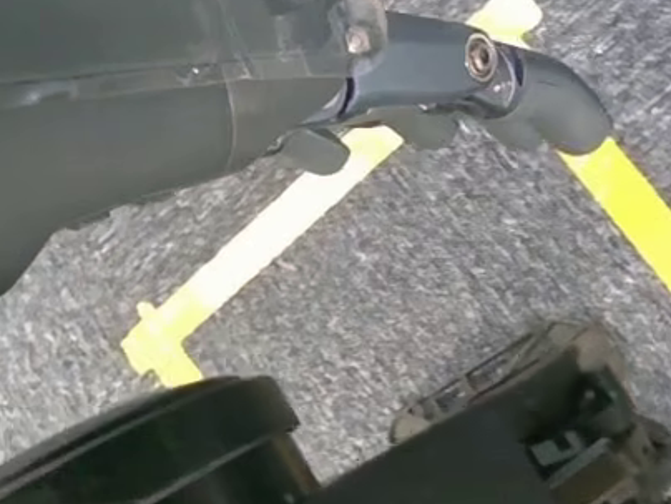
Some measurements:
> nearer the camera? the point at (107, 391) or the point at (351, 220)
Closer: the point at (351, 220)
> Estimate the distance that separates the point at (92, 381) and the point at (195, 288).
approx 4.9 in
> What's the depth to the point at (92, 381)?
About 24.7 in from the camera.
